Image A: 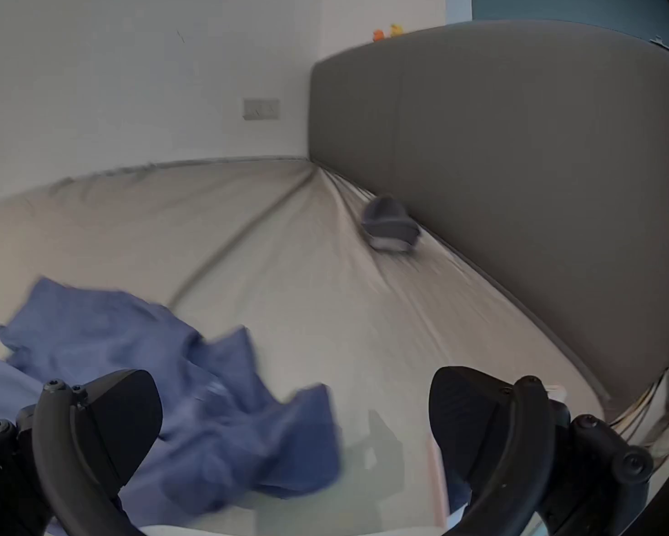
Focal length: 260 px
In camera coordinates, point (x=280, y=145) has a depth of 122.1 cm.
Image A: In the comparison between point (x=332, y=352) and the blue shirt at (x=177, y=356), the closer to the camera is the blue shirt at (x=177, y=356).
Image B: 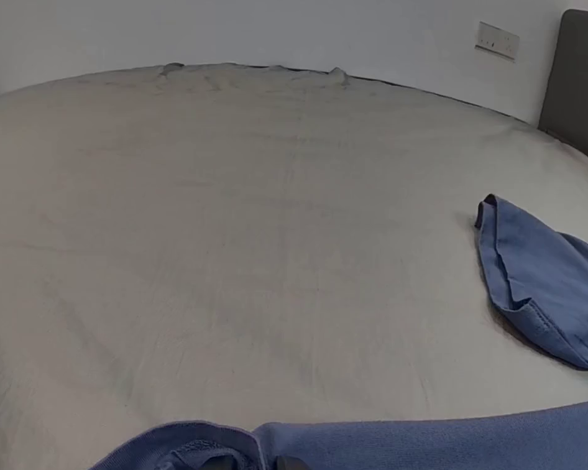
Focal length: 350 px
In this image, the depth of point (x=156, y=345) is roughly 13.9 cm.
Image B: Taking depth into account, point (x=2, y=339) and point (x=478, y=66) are 141.7 cm apart.
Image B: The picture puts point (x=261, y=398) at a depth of 12.4 cm.
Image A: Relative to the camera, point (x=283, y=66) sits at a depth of 98.7 cm.
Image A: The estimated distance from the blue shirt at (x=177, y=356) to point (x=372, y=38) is 104.0 cm.
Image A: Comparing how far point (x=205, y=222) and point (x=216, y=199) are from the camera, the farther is point (x=216, y=199).
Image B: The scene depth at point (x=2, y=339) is 12.6 cm.
